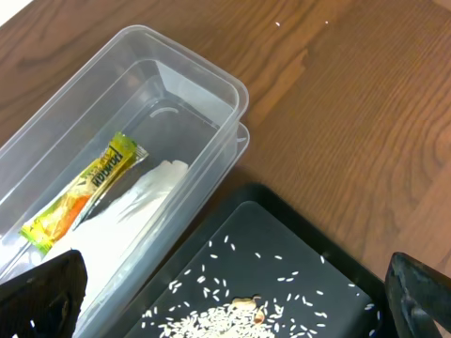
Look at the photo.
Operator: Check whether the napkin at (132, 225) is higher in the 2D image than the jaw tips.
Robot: yes
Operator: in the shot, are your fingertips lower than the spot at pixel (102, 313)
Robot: no
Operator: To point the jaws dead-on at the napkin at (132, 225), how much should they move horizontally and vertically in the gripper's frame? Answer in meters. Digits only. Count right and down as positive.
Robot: -0.094, 0.096
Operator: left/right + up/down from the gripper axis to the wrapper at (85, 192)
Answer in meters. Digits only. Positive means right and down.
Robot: -0.143, 0.073
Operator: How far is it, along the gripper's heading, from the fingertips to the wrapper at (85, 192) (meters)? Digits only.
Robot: 0.185
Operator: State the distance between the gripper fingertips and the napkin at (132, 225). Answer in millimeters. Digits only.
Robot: 212
